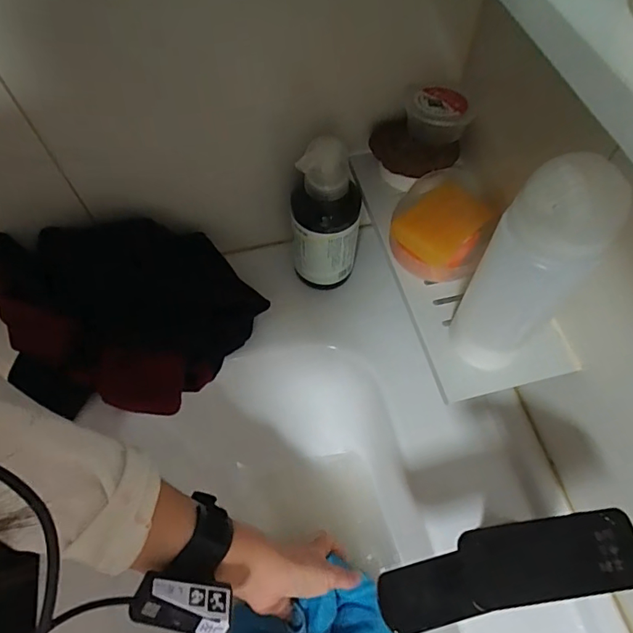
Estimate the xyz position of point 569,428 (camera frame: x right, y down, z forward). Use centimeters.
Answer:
(22.2, 9.8, 40.1)

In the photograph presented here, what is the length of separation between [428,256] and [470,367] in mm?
96

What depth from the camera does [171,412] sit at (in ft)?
1.602

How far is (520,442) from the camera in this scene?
45.7 centimetres

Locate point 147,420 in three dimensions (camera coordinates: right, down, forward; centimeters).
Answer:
(-17.6, 10.8, 48.4)

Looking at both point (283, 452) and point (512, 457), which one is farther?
point (283, 452)

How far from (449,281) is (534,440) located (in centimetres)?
18.9

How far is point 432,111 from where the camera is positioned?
426mm

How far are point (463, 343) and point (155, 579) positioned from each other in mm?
289

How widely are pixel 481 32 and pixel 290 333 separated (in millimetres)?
354

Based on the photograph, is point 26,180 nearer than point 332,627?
Yes

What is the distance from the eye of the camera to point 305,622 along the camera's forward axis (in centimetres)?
47.2

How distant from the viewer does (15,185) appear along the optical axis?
423 millimetres

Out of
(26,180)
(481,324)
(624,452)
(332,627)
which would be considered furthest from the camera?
(332,627)

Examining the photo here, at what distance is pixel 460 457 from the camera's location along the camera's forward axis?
0.463 metres

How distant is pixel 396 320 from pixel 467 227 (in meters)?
0.146

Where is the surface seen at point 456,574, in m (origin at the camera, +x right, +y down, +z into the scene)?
(0.096, 0.176, 0.314)

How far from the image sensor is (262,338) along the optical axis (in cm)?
52.9

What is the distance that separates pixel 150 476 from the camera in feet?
1.188

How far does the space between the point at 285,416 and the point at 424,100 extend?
0.371 metres

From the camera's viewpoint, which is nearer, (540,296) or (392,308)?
(540,296)

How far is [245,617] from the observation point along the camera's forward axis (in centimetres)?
48.3

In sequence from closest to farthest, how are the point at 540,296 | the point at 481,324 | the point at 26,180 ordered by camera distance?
the point at 540,296 < the point at 481,324 < the point at 26,180
